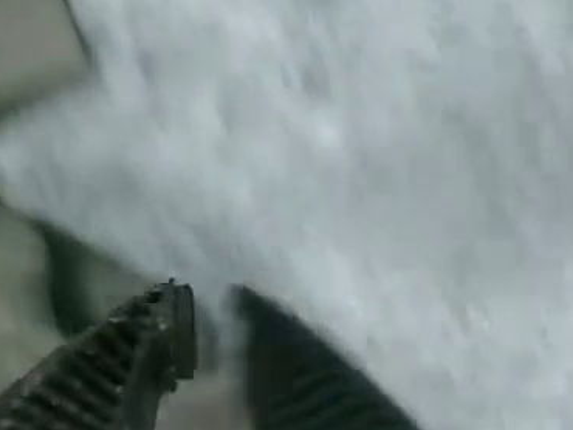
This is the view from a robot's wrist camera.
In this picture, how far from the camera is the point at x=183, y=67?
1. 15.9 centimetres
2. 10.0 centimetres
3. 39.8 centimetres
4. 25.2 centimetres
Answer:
1
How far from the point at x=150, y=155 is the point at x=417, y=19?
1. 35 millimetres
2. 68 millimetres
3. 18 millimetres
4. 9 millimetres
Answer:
2
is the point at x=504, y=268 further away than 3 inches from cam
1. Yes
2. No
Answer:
1
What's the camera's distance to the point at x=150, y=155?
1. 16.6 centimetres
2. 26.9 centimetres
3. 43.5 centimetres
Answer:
1
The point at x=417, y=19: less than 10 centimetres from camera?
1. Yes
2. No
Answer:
2
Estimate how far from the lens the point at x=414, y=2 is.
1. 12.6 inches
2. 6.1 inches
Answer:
2
